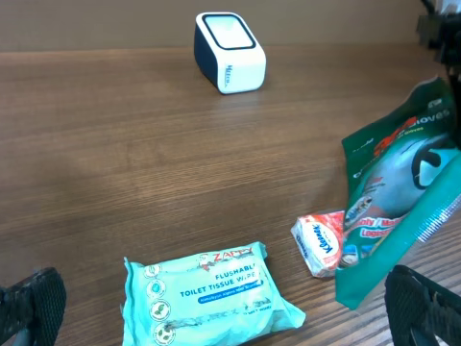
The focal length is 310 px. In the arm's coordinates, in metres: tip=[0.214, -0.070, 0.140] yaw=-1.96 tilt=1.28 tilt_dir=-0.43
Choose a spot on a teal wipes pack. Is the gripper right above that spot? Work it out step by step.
Teal wipes pack: pixel (205, 301)
Spot straight below the gripper: below the image
Gap right in the image ≈ 0.003 m
Gap up in the image ≈ 0.054 m
Image right, in the arm's axes = (cos(yaw), sin(yaw)) = (cos(-1.96), sin(-1.96)) = (-0.379, -0.925)
Image up, in the arm's axes = (-sin(yaw), cos(yaw)) = (0.925, -0.379)
Move = gap right · image right + gap up · image up = 0.003 · (-0.379, -0.925) + 0.054 · (0.925, -0.379) = (0.049, -0.023) m
New position = tip + move = (0.214, -0.070) + (0.049, -0.023) = (0.263, -0.093) m
Distance to move = √(0.049² + (-0.023)²) = 0.054 m
Lined up (within 0.02 m)? 0.054 ≥ 0.02, so no
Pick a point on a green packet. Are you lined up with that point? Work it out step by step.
Green packet: pixel (416, 178)
Spot straight below the gripper: below the image
Gap right in the image ≈ 0.159 m
Gap up in the image ≈ 0.130 m
Image right, in the arm's axes = (cos(yaw), sin(yaw)) = (cos(-1.96), sin(-1.96)) = (-0.379, -0.925)
Image up, in the arm's axes = (-sin(yaw), cos(yaw)) = (0.925, -0.379)
Move = gap right · image right + gap up · image up = 0.159 · (-0.379, -0.925) + 0.130 · (0.925, -0.379) = (0.060, -0.196) m
New position = tip + move = (0.214, -0.070) + (0.060, -0.196) = (0.274, -0.266) m
Distance to move = √(0.060² + (-0.196)²) = 0.205 m
Lined up (within 0.02 m)? 0.205 ≥ 0.02, so no
